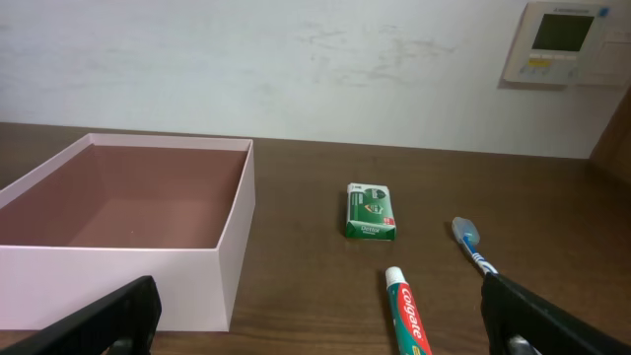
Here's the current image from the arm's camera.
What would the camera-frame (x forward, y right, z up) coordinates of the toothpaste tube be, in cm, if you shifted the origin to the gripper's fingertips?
(16.2, 7.8, -8.7)
